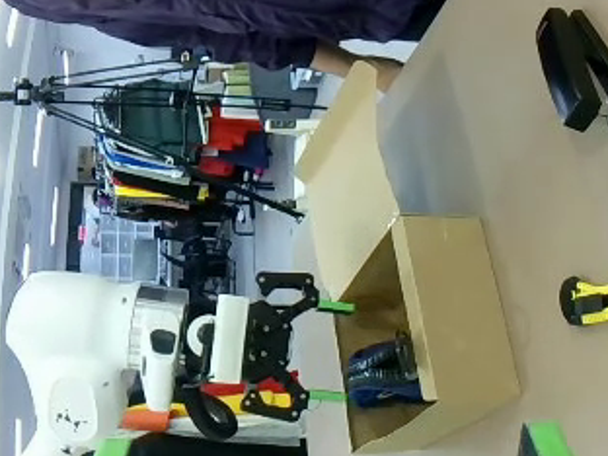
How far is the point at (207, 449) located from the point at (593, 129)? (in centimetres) Roughly 189.8 cm.
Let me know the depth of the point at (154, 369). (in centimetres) The point at (154, 369) sits about 61.4 cm away.
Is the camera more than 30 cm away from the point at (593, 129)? Yes
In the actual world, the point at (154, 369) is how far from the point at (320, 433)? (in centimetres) The distance is about 62.7 cm.
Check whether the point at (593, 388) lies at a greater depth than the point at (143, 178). No
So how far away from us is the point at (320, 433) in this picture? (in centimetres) The point at (320, 433) sits about 117.6 cm away.
